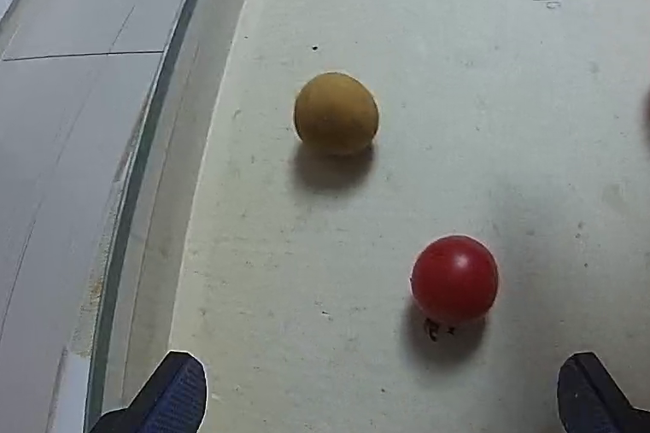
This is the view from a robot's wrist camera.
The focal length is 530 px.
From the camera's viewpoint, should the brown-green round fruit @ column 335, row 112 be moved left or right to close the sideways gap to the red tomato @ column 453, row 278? Right.
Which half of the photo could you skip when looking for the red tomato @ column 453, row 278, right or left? Left.
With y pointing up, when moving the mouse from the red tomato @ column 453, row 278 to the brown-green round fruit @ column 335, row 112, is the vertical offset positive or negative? Positive.
